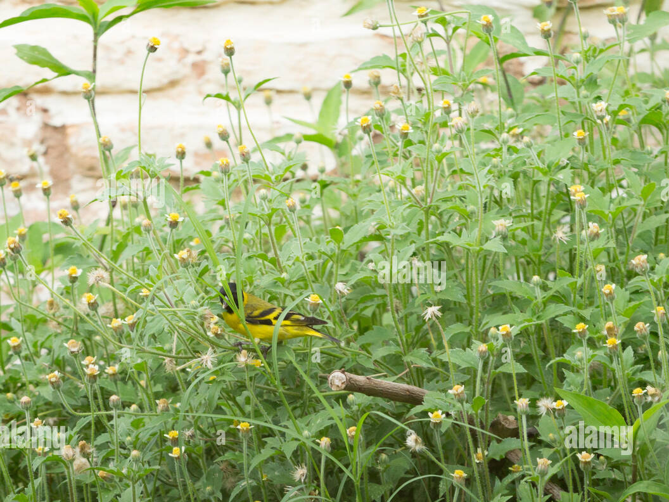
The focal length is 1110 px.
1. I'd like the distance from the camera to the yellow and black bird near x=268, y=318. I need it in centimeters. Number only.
103
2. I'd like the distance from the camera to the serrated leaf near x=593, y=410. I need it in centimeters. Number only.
81
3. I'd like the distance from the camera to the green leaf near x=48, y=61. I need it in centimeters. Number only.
110
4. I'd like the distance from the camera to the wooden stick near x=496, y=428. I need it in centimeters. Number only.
100
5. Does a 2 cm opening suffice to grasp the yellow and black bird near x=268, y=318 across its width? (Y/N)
N
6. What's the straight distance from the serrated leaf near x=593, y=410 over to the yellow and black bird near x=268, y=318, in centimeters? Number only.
35
